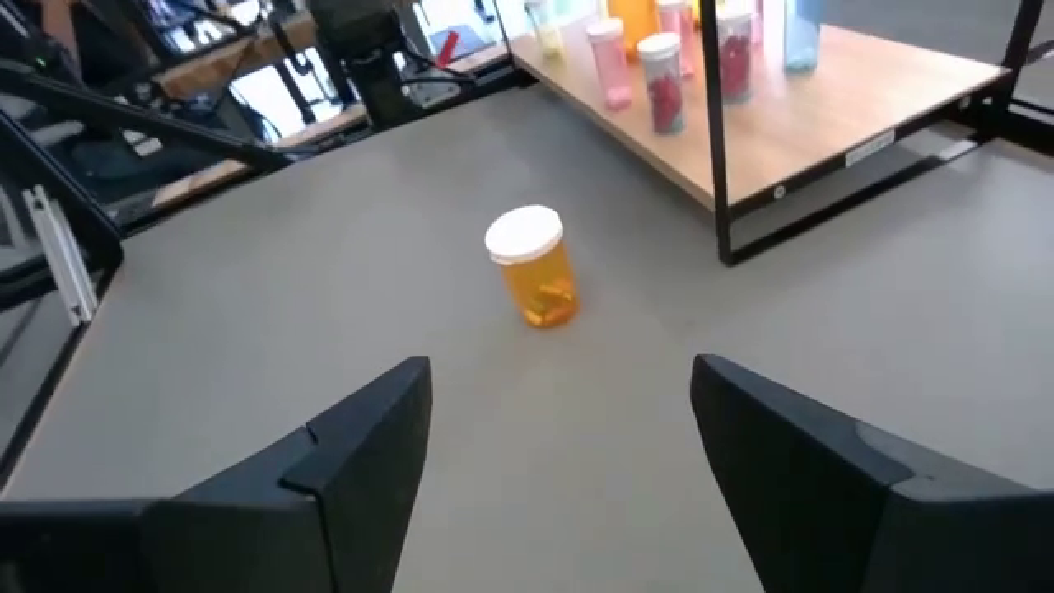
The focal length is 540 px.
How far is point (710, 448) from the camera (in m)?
0.10
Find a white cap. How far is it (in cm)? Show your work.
Pixel: (524, 233)
Edge pixels: (486, 247), (561, 222)
Span in pixels = √((561 - 486)² + (247 - 222)²) = 79 px
Real span ≈ 4.5 cm
Distance = focal length × real span / span in pixels = 540 × 4.5 / 79 = 30.8 cm
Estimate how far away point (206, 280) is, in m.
0.52
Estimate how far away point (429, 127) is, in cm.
62.7
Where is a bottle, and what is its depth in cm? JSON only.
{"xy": [796, 32], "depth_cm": 37.1}
